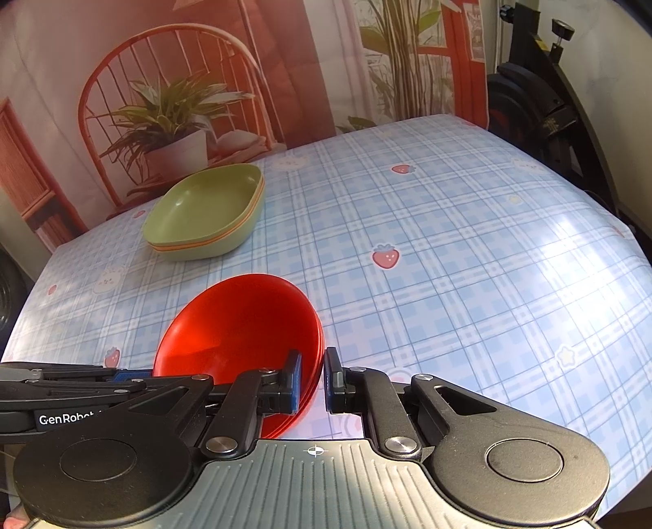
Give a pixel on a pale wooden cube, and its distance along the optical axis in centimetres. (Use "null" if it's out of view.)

null

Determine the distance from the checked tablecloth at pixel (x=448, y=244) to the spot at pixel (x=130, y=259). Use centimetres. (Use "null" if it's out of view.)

41.9 centimeters

